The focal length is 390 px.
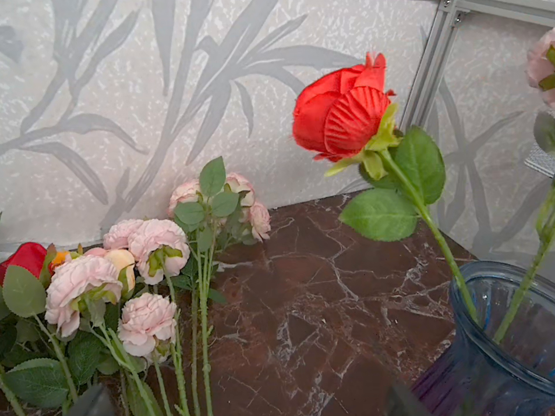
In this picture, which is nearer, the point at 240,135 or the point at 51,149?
the point at 51,149

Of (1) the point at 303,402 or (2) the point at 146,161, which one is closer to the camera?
(1) the point at 303,402

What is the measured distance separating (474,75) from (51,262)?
725 mm

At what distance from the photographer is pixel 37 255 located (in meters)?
0.402

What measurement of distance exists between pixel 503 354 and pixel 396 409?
0.625 feet

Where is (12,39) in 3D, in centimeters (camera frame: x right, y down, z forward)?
(-30.6, -18.2, 41.8)

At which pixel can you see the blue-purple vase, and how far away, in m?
(495,393), 0.264 m

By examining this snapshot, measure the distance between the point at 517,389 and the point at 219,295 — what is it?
0.359 meters

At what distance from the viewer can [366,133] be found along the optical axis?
8.03 inches

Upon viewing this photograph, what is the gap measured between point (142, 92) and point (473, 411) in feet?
1.612

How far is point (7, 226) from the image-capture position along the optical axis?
0.520m

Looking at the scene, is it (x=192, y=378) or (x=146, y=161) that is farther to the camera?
(x=146, y=161)

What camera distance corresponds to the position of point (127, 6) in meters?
0.463

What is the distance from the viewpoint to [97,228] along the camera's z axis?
59.4 centimetres

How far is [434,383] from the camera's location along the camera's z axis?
12.44 inches

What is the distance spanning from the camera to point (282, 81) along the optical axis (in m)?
0.640

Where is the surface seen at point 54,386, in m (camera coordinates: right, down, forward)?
(-0.205, 0.151, 0.351)

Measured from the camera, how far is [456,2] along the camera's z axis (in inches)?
27.45
